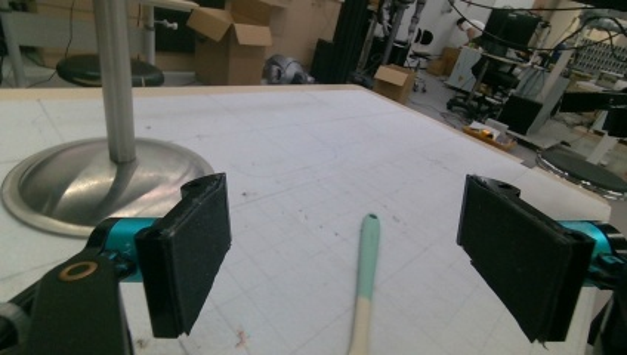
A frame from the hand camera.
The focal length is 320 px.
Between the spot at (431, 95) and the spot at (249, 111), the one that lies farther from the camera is the spot at (431, 95).
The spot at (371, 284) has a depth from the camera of 0.8 feet.
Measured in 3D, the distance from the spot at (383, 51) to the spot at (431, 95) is 2.7 feet.
